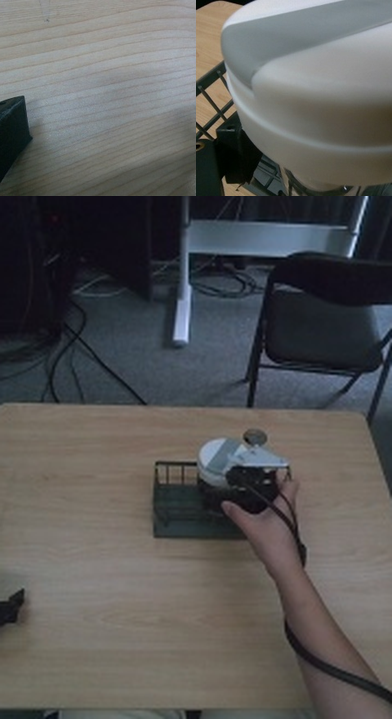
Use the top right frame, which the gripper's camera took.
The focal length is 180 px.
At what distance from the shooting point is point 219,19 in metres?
0.432

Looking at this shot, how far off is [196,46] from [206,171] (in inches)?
14.58

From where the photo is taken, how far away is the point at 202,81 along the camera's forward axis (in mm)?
148

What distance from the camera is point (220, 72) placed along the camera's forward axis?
15.6 centimetres

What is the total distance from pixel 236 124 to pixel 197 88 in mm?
90

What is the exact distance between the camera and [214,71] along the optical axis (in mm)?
154

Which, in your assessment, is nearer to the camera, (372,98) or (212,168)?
(372,98)

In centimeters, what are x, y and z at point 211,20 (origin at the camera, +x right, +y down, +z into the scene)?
(-18.7, -17.6, 43.1)

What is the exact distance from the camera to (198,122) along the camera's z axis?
0.818 feet

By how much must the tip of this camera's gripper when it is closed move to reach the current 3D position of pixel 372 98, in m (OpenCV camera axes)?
(-0.006, -0.006, -0.073)

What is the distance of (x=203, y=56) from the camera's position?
0.344m

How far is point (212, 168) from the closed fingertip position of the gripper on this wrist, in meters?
0.073

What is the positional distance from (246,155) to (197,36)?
39.1cm

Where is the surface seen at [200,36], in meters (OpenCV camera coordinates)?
(-0.190, -0.127, 0.391)

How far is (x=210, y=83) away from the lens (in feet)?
0.507

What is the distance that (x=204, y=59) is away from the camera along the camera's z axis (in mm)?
338

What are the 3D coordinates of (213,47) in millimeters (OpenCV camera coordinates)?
(-151, -96, 360)

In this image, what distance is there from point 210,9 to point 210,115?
342 mm

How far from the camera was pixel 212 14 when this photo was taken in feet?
1.488

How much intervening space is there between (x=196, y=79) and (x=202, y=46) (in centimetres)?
9.3
